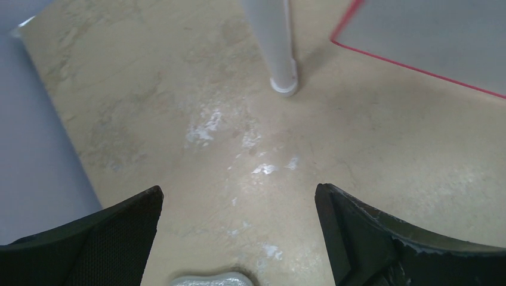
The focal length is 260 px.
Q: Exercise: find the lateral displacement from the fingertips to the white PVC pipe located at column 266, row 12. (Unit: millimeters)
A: 14 millimeters to the right, roughly.
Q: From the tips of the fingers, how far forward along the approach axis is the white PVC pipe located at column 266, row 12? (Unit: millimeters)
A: 94 millimeters ahead.
